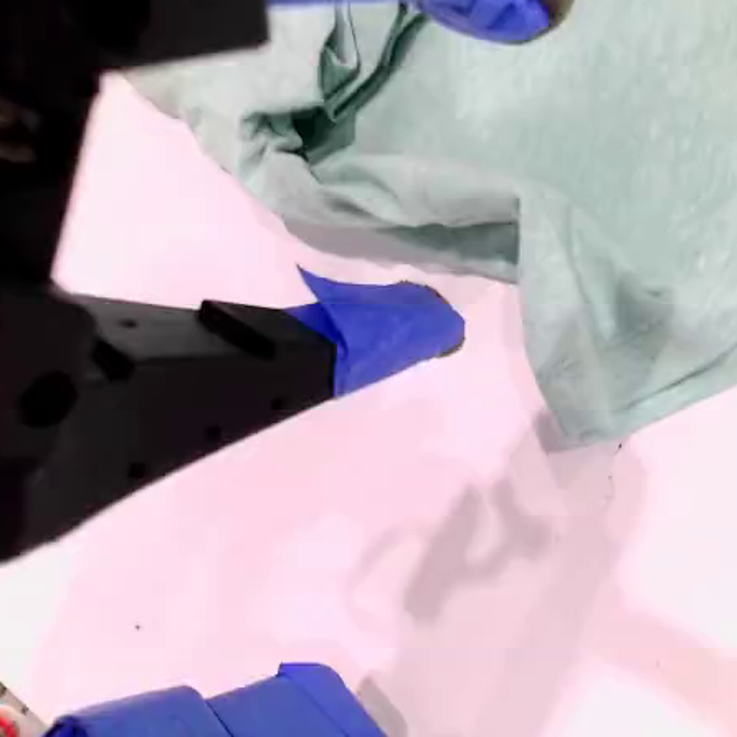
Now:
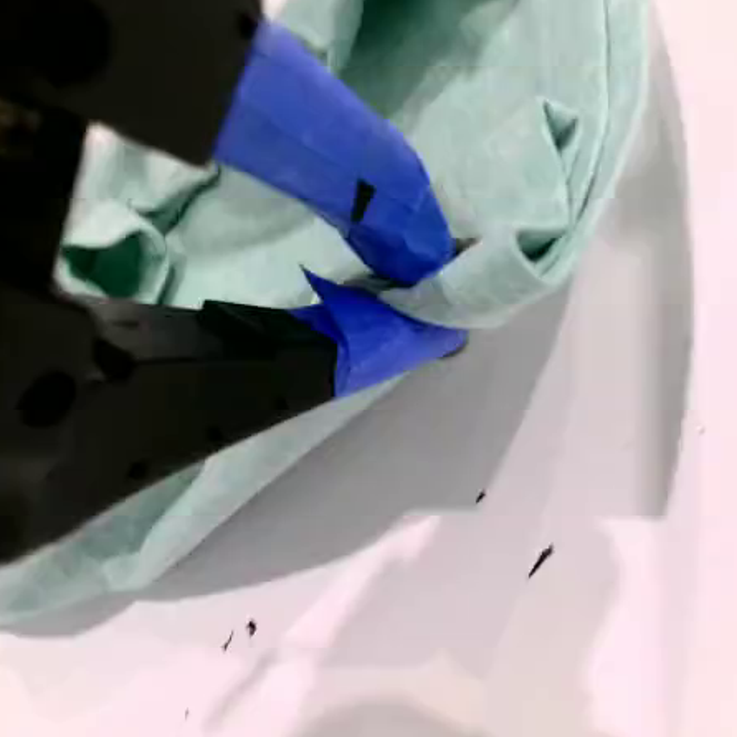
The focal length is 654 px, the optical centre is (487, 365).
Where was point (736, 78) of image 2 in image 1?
out of view
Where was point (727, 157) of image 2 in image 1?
out of view
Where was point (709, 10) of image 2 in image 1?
out of view
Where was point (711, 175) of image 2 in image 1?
out of view
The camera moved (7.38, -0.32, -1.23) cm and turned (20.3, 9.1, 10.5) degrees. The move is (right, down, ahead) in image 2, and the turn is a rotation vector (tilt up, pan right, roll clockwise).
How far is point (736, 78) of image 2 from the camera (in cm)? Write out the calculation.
Same point in image 1: out of view, so can't triangulate
Depth ~ 12.8 cm
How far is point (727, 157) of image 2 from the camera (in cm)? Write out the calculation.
Same point in image 1: out of view, so can't triangulate
Depth ~ 12.6 cm
